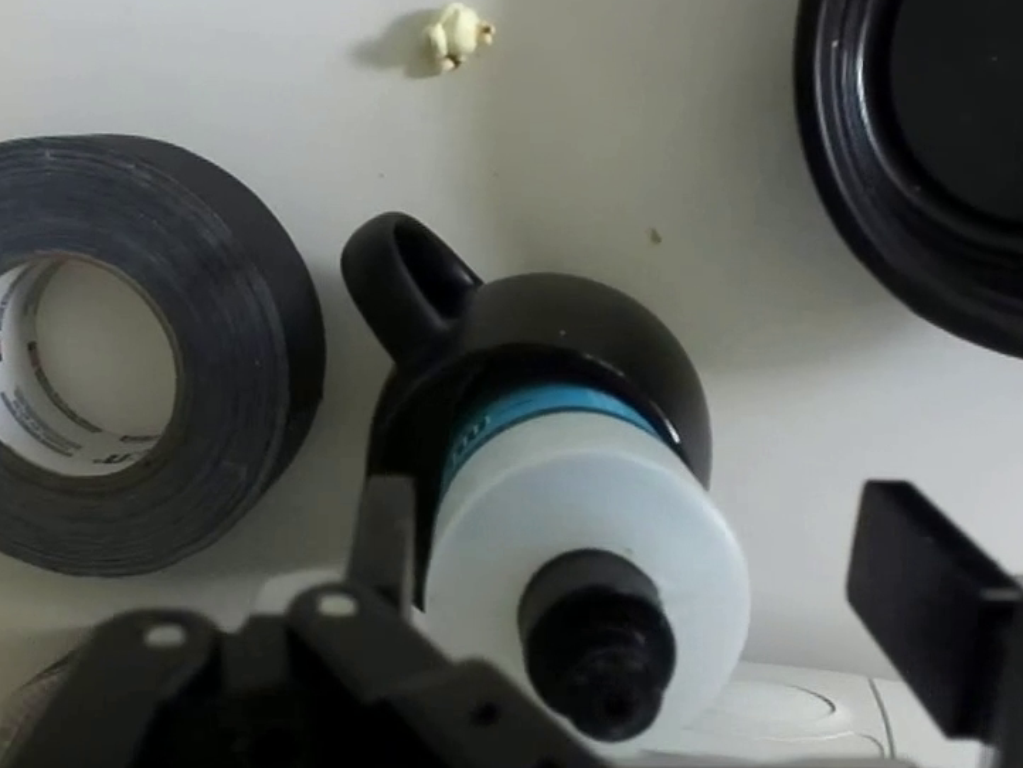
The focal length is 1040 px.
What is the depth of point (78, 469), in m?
0.37
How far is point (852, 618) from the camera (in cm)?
38.7
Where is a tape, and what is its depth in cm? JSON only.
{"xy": [94, 502], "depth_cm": 36.5}
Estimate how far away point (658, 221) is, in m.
0.36
